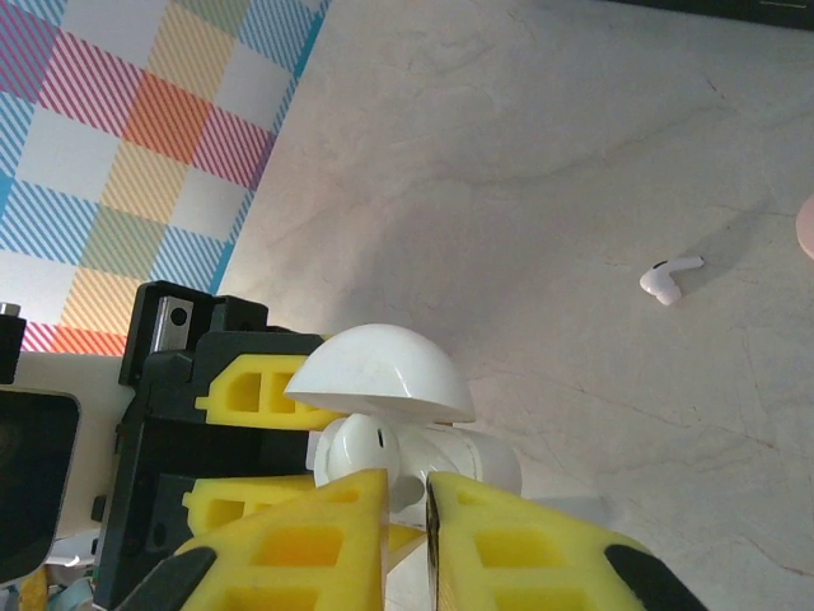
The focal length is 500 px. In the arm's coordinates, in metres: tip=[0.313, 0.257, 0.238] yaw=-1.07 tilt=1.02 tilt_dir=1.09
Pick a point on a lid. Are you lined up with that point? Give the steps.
Lid: at (382, 376)
Going straight down, the gripper lands at: (430, 494)
Gap right in the picture ≈ 0.000 m
Gap up in the picture ≈ 0.021 m
Picture right, in the arm's axes = (cos(yaw), sin(yaw)) = (cos(-1.07), sin(-1.07)) = (0.480, -0.877)
Picture up, in the arm's axes = (-sin(yaw), cos(yaw)) = (0.877, 0.480)
Move = gap right * picture right + gap up * picture up = 0.000 * (0.480, -0.877) + 0.021 * (0.877, 0.480) = (0.018, 0.010) m
Target = tip + move = (0.313, 0.257) + (0.018, 0.010) = (0.331, 0.267) m
Distance to move = sqrt(0.018^2 + 0.010^2) = 0.021 m
Lined up (within 0.02 m)? 0.021 >= 0.02, so no
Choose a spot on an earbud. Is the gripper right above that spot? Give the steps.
Earbud: at (363, 447)
Going straight down, the gripper lands at: (430, 494)
Gap right in the picture ≈ -0.009 m
Gap up in the picture ≈ 0.010 m
Picture right, in the arm's axes = (cos(yaw), sin(yaw)) = (cos(-1.07), sin(-1.07)) = (0.480, -0.877)
Picture up, in the arm's axes = (-sin(yaw), cos(yaw)) = (0.877, 0.480)
Move = gap right * picture right + gap up * picture up = -0.009 * (0.480, -0.877) + 0.010 * (0.877, 0.480) = (0.004, 0.013) m
Target = tip + move = (0.313, 0.257) + (0.004, 0.013) = (0.317, 0.270) m
Distance to move = sqrt(0.004^2 + 0.013^2) = 0.014 m
Lined up (within 0.02 m)? 0.014 < 0.02, so yes
